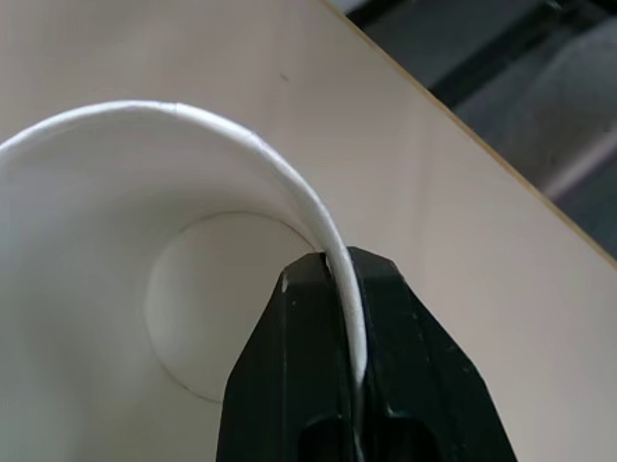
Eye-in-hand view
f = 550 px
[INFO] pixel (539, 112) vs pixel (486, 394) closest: pixel (486, 394)
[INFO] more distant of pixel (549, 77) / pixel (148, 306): pixel (549, 77)
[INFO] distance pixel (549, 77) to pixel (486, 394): 16 inches
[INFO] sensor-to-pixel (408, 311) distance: 3 inches
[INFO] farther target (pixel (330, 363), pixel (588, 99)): pixel (588, 99)
